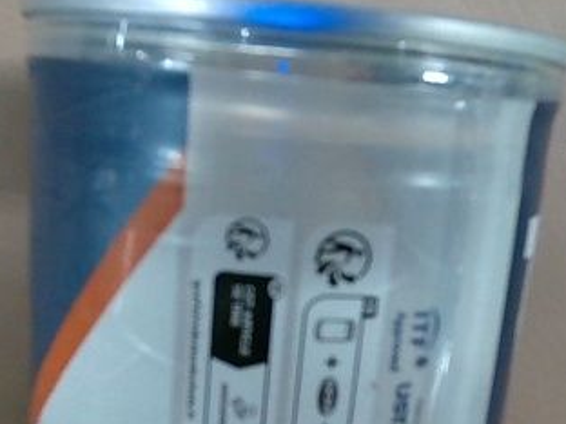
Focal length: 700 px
how far away is point (93, 131) from the camera in this shot
1) 41mm
2) 20mm
3) 85mm
3
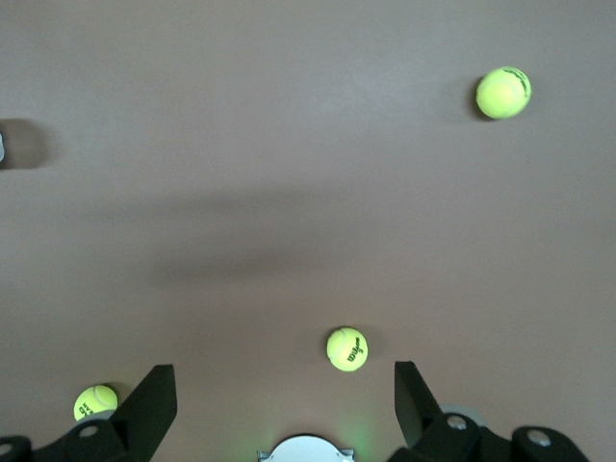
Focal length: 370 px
how far away is point (24, 203) from the camera in this shot
1) 922mm
2) 2161mm
3) 1412mm
4) 603mm
4
